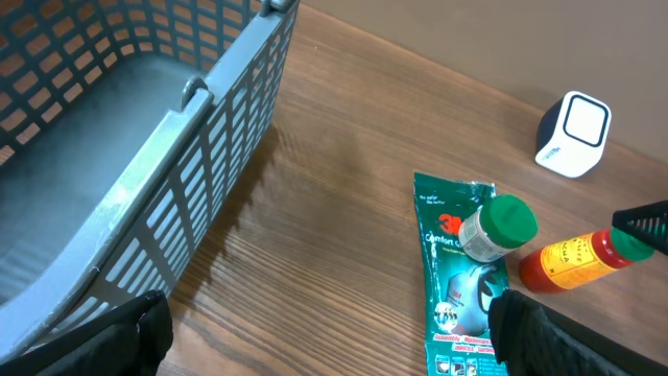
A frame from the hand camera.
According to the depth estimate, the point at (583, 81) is 62.3 cm from the camera.
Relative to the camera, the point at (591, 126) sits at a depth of 57.6 cm.
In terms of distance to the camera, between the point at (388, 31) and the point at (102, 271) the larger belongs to the point at (388, 31).
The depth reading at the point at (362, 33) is 68.8 cm.
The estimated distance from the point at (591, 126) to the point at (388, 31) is 40.7 cm.
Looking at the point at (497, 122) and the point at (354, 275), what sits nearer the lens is the point at (354, 275).
